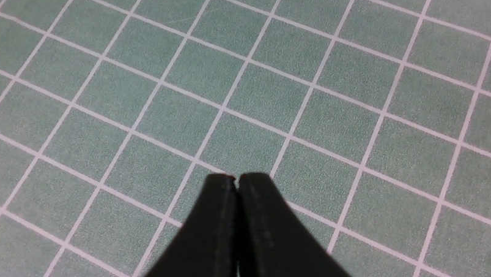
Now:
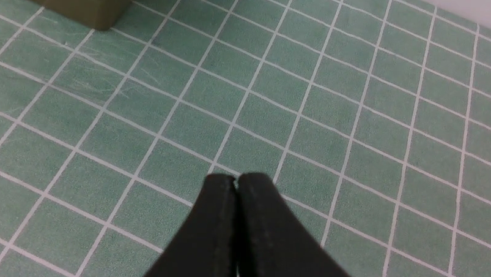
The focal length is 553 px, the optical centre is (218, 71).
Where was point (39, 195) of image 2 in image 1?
[243, 61]
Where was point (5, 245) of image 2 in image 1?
[218, 108]
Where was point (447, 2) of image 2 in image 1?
out of view
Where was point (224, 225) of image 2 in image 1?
on the gripper
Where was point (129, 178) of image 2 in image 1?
[330, 38]
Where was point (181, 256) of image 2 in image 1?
on the gripper
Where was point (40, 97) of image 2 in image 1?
out of view
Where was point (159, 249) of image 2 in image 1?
[370, 107]
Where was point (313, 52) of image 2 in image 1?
out of view
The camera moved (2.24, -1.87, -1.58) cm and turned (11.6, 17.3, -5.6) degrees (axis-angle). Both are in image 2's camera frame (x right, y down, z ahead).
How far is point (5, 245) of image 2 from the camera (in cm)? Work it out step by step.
Match in image 1: (218, 108)
Lens distortion: small
Corrected for the turn = (218, 108) rotated by (-11.6, -17.3, 5.6) degrees = (32, 220)
Parallax in x = 32 - 5 = 27 px
Pixels from centre = 32 - 218 = -186 px
Depth = (focal length * move right - pixels from centre * move ahead) / parallax = (553 * 2.24 - (-186) * (-1.58)) / 27 = (1238.72 - 293.88) / 27 = 944.84 / 27 = 35.0 cm
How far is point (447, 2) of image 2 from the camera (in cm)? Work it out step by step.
Match in image 1: out of view, so can't triangulate
Depth ≈ 59.6 cm
